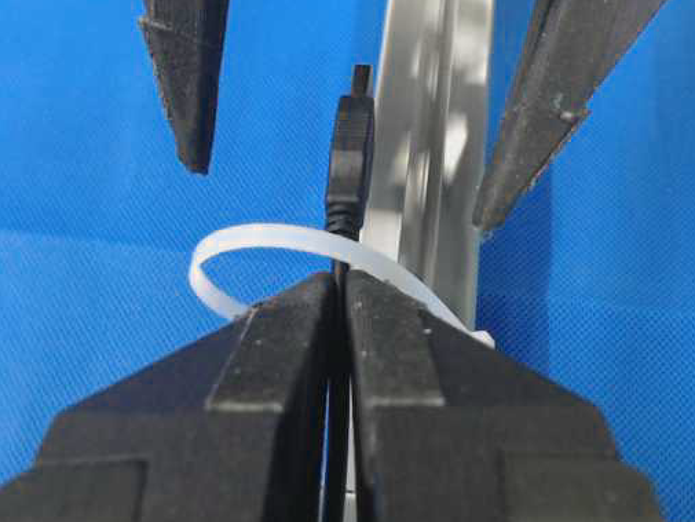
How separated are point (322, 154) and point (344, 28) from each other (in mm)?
48

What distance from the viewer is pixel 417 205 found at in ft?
0.733

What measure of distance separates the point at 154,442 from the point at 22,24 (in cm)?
24.4

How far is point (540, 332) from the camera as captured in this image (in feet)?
0.770

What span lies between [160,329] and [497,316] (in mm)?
89

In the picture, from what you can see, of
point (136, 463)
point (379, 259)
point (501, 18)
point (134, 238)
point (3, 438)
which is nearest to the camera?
point (136, 463)

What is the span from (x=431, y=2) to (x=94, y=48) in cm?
10.7

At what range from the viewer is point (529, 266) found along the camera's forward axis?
24.4 cm

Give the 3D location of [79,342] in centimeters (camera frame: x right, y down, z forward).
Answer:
(-7.0, 2.1, 23.2)

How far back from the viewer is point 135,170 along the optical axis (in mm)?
258

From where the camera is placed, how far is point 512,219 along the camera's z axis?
251mm

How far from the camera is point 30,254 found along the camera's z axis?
245mm

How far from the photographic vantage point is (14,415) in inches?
8.78

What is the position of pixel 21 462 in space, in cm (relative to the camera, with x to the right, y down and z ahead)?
(-7.9, 4.9, 21.8)

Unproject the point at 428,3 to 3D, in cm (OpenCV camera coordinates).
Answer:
(2.3, -7.2, 24.9)

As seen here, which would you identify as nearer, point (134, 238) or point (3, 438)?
point (3, 438)

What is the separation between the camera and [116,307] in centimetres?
23.7

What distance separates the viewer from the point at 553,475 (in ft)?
0.228

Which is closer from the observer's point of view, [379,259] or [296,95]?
[379,259]

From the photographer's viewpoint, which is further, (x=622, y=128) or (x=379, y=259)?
(x=622, y=128)

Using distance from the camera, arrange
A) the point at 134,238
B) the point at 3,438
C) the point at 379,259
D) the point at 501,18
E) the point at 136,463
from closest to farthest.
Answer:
the point at 136,463 → the point at 379,259 → the point at 3,438 → the point at 134,238 → the point at 501,18

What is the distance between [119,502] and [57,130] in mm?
216

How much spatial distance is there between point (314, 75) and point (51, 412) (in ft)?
0.410
